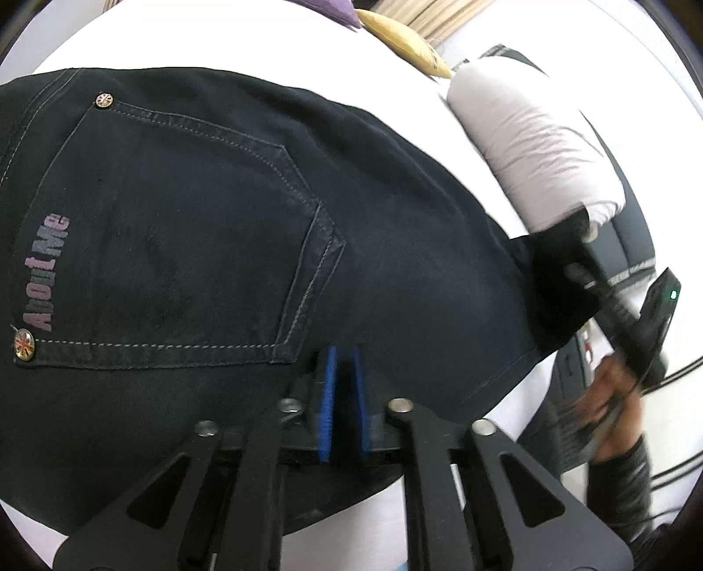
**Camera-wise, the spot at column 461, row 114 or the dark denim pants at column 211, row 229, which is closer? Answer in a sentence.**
Of the spot at column 461, row 114 and the dark denim pants at column 211, row 229, the one in front from the camera's view is the dark denim pants at column 211, row 229.

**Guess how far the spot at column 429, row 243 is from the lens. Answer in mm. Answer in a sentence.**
Relative to the camera, the spot at column 429, row 243 sits at a depth of 179 mm.

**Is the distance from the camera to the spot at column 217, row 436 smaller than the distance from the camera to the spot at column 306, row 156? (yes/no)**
Yes

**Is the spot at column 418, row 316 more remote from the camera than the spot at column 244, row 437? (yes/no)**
Yes

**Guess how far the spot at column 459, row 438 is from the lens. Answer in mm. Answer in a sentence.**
In camera coordinates, the spot at column 459, row 438 has a depth of 68 mm.

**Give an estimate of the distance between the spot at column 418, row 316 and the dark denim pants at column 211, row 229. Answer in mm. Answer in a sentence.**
distance from the spot at column 418, row 316 to the dark denim pants at column 211, row 229 is roughly 119 mm

